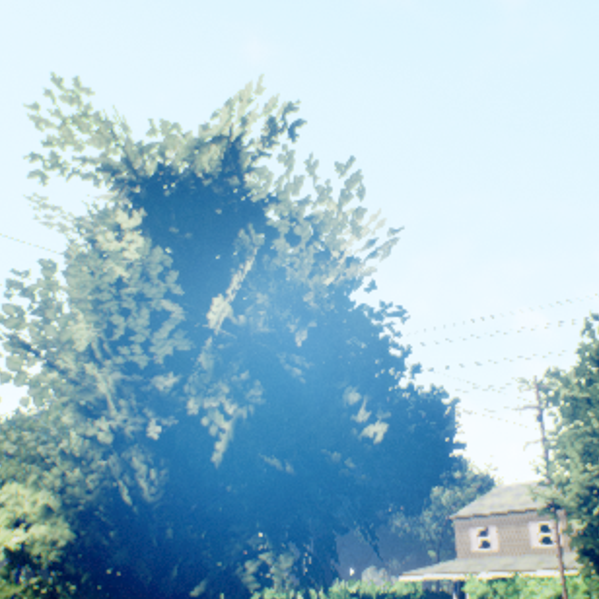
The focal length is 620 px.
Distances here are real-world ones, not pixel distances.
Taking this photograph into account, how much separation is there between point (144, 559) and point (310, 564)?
1180 millimetres

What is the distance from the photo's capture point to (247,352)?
4.51 meters

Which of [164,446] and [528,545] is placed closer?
[164,446]

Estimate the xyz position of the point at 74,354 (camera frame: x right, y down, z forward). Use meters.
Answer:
(-1.70, 0.44, 4.90)

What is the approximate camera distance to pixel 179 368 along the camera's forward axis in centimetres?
507

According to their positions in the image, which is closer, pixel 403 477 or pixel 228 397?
pixel 228 397

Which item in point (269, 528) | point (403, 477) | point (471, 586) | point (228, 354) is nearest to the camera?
point (269, 528)

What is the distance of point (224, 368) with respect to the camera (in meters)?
4.27

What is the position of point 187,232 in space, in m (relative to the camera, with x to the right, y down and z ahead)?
(-0.96, -0.57, 5.54)

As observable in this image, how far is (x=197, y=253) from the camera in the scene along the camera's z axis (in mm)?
5774

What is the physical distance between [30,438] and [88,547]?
3.78 ft

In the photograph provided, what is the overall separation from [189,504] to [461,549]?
151 feet

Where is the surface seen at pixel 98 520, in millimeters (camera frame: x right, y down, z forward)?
(-1527, 1707, 4893)

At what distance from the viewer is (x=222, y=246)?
5886 mm

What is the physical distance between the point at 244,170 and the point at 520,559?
42.4m

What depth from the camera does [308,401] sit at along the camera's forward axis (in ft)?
16.0

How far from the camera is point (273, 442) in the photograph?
15.3ft

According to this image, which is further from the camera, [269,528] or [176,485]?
[176,485]

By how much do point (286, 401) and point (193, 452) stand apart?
0.84 m

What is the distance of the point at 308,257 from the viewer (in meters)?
4.16

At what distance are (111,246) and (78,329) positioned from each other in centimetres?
81

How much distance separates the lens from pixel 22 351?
14.5 feet

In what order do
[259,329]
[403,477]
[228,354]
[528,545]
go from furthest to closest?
[403,477] > [528,545] > [259,329] > [228,354]
